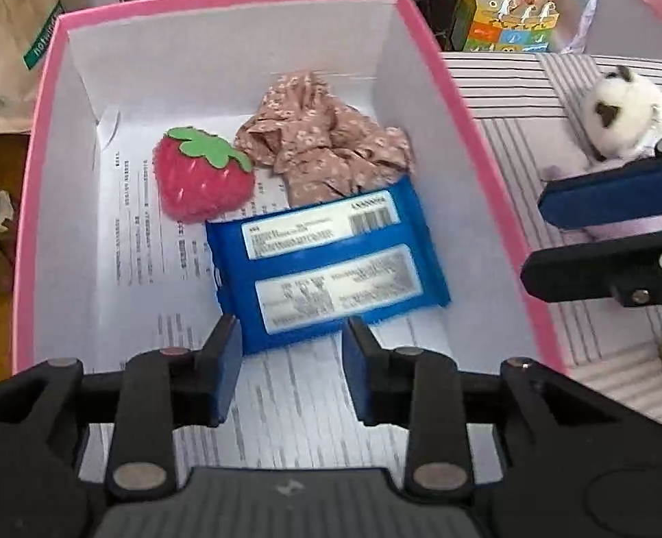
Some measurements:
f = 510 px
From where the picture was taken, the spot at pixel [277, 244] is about 296 mm away.
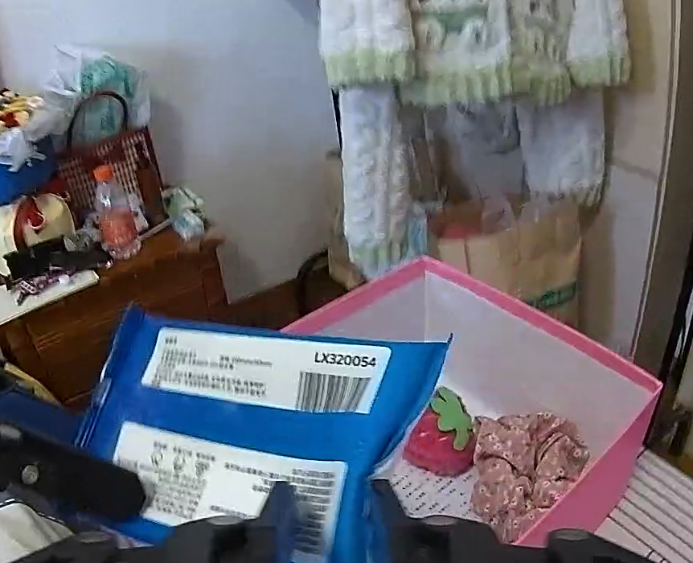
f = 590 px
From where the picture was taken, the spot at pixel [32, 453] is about 149 mm away.
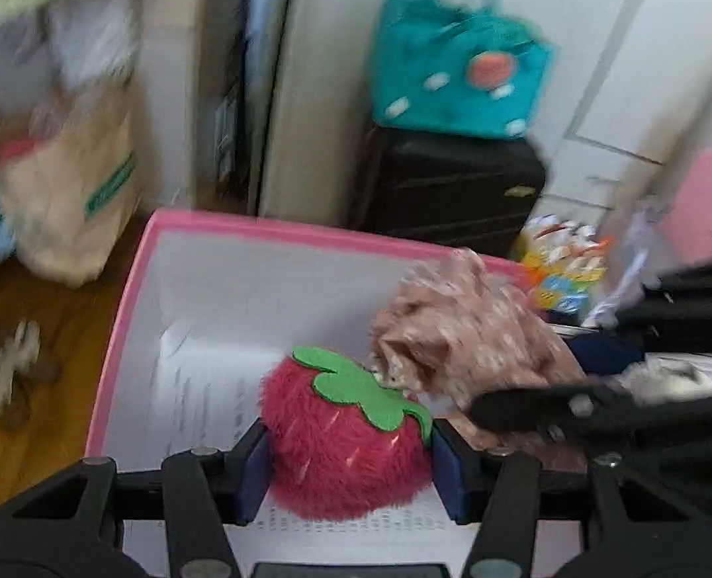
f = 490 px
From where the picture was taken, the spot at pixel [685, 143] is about 1064 mm away.
